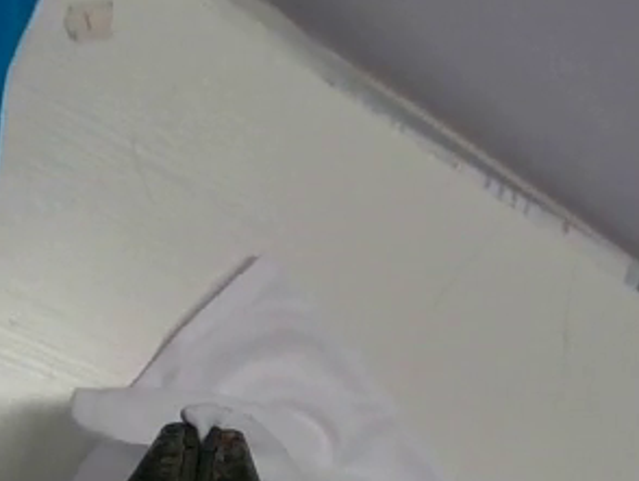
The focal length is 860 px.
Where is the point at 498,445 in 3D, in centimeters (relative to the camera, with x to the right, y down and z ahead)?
(11.7, 13.4, 55.8)

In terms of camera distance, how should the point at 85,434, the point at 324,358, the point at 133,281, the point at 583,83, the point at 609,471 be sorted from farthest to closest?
the point at 609,471
the point at 583,83
the point at 324,358
the point at 133,281
the point at 85,434

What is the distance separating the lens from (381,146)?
562 millimetres

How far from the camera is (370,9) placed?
543mm

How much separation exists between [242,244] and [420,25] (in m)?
0.176

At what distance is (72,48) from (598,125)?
0.332 m

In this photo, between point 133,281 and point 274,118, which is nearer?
point 133,281

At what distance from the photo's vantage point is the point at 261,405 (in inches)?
18.28

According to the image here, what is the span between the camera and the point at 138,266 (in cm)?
45.1

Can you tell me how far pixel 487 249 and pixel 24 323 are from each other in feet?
1.042

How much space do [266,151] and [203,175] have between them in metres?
0.046

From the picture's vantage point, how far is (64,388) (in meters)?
0.413

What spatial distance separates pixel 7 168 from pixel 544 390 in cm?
37.8

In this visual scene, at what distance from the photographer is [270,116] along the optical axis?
52.1 centimetres

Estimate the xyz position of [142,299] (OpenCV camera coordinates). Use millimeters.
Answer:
(-94, 31, 447)

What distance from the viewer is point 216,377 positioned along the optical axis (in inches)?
17.94

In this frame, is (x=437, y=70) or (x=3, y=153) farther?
(x=437, y=70)

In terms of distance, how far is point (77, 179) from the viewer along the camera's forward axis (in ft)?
1.457

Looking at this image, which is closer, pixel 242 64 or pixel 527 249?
pixel 242 64

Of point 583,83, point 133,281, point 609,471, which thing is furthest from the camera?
point 609,471

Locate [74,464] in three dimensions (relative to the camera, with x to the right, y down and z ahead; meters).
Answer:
(-0.121, 0.111, 0.406)

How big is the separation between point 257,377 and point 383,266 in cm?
11.8

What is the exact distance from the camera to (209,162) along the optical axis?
49.0cm
